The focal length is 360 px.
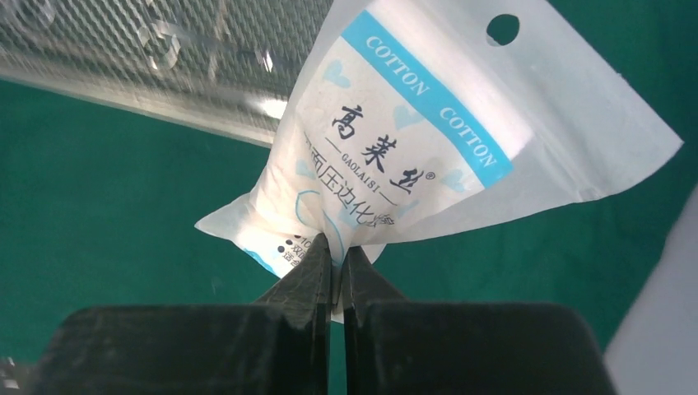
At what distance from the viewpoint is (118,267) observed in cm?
32.4

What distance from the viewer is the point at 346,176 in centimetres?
11.9

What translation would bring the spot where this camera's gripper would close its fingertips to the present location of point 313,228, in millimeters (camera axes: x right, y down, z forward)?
(-9, -8, -12)

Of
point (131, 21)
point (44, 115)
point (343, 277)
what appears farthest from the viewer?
point (44, 115)

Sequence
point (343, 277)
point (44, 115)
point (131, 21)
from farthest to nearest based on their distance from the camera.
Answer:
point (44, 115) → point (131, 21) → point (343, 277)

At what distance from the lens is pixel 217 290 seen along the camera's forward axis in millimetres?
332

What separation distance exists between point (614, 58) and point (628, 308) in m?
0.24

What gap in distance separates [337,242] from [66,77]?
11.13 inches

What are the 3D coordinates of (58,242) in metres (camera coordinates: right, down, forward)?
(-0.257, 0.036, 0.316)

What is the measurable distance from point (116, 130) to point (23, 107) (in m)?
0.07

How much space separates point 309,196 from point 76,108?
26.1 cm

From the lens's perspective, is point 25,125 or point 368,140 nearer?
point 368,140

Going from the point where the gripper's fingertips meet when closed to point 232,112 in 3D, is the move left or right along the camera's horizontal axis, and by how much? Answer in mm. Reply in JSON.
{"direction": "left", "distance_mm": 86}

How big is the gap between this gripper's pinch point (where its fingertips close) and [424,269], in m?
0.20

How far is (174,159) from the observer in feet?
0.96

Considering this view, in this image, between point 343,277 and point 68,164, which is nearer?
point 343,277

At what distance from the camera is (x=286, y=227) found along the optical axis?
0.464ft

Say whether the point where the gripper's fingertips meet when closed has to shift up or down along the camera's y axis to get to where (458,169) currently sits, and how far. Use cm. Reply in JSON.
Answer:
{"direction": "up", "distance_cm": 2.9}

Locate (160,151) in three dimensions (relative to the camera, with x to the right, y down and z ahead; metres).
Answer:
(-0.151, -0.041, 0.292)

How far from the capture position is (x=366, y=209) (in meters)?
0.12

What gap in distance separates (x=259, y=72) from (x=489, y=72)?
205mm

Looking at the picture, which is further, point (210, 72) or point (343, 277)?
point (210, 72)

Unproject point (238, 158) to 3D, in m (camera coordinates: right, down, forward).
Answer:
(-0.088, -0.036, 0.294)

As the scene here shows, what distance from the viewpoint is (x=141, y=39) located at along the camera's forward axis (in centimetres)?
26.3

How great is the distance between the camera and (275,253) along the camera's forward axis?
14.6 centimetres

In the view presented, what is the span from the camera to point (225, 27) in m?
0.26

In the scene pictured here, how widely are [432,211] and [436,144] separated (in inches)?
0.97
